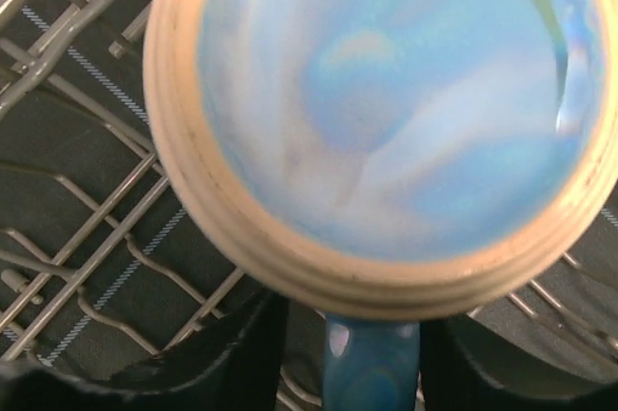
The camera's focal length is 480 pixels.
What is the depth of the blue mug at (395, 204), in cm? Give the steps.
Actual size: about 7.6 cm
Edges: (185, 204), (601, 204)
Size in the image = 601 - 185 = 416 px
Depth = focal length * actual size / size in the image = 480 * 7.6 / 416 = 8.8 cm
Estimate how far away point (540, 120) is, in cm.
8.6
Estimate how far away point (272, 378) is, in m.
0.126
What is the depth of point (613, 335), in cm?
20.2
